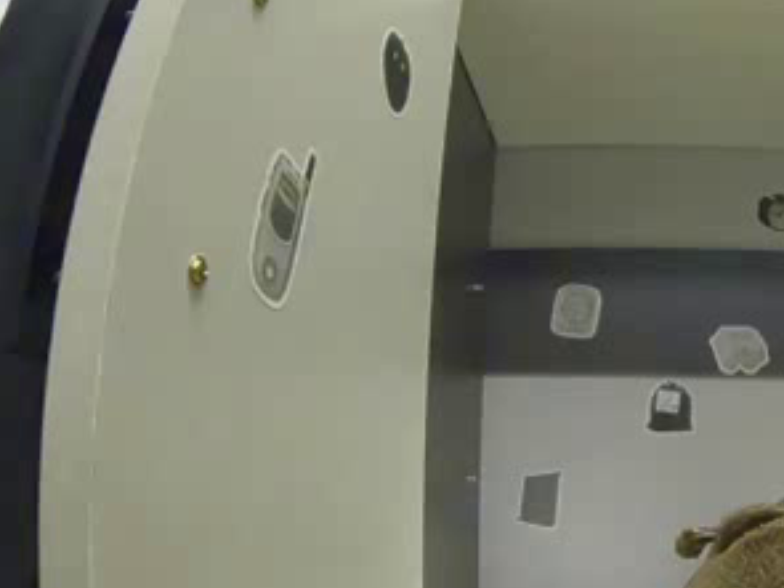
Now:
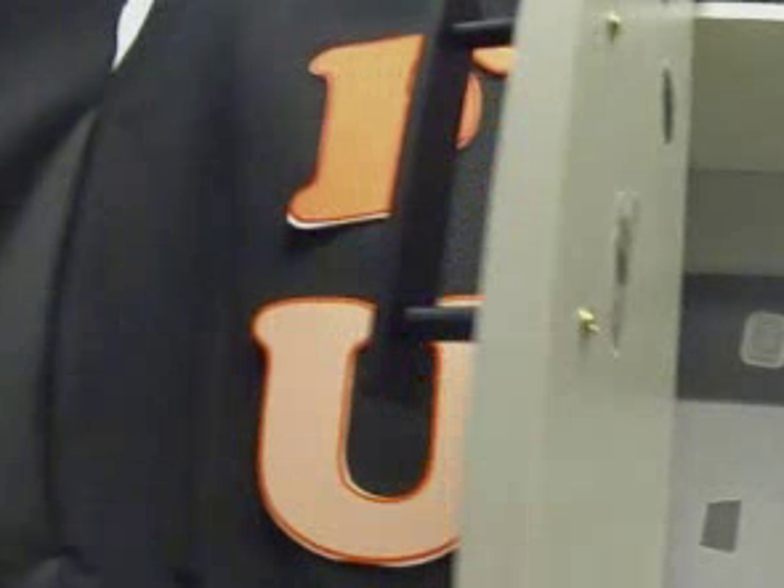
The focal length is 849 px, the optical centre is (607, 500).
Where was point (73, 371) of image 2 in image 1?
out of view
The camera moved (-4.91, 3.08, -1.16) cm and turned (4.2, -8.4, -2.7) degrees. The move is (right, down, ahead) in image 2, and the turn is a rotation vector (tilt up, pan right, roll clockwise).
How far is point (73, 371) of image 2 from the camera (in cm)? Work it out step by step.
Match in image 1: out of view, so can't triangulate
Depth by eye ≈ 86.3 cm
